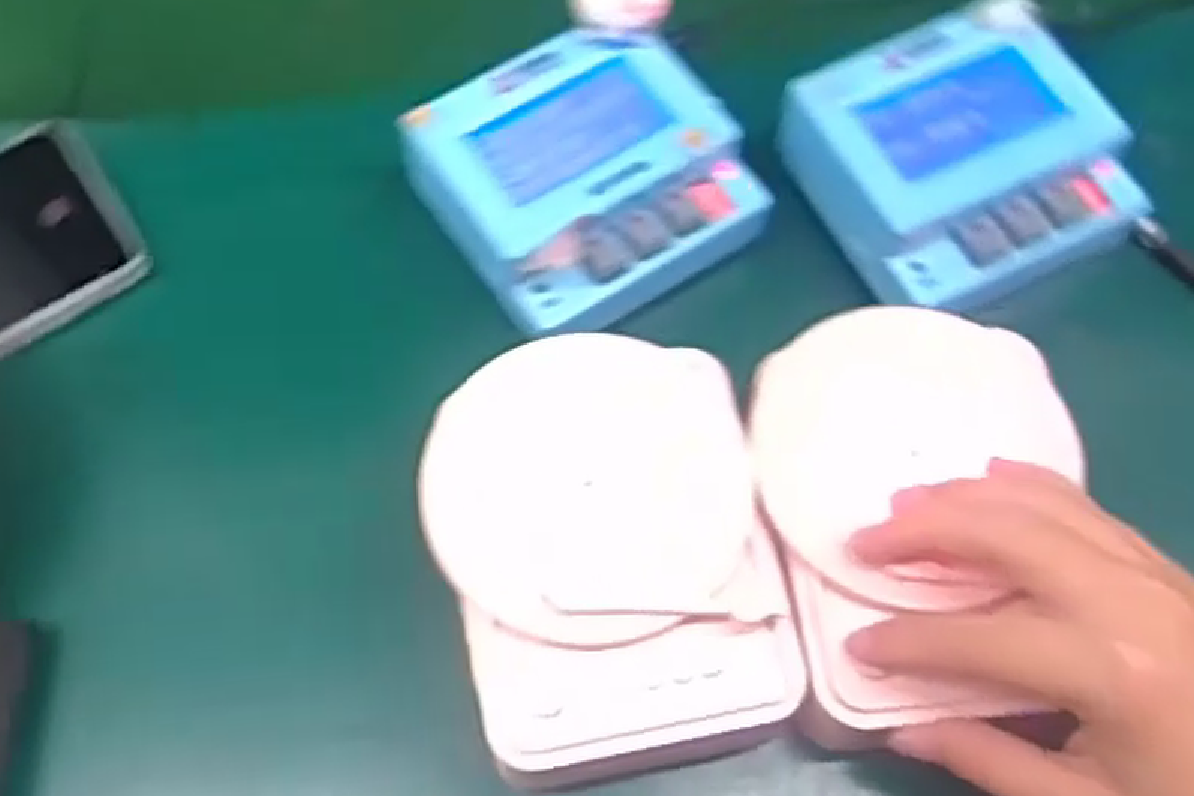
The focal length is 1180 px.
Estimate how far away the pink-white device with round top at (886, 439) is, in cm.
37.3
